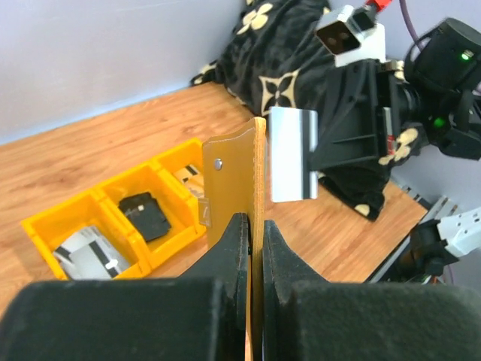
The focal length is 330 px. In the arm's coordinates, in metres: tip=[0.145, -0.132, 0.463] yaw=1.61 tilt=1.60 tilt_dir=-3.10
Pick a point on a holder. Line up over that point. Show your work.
Holder: at (240, 177)
Spot straight below the gripper: below the picture
Error right in the picture ≈ -0.013 m
Error up in the picture ≈ 0.006 m
Picture right, in the arm's axes = (cos(yaw), sin(yaw)) = (cos(1.61), sin(1.61)) = (-0.039, 0.999)
Picture up, in the arm's axes = (-sin(yaw), cos(yaw)) = (-0.999, -0.039)
Move = error right × picture right + error up × picture up = -0.013 × (-0.039, 0.999) + 0.006 × (-0.999, -0.039) = (-0.005, -0.013) m
Goal = tip + move = (0.145, -0.132) + (-0.005, -0.013) = (0.140, -0.145) m
Distance to move = √((-0.005)² + (-0.013)²) = 0.014 m
Lined up before moving (within 0.02 m)? 0.014 < 0.02, so yes
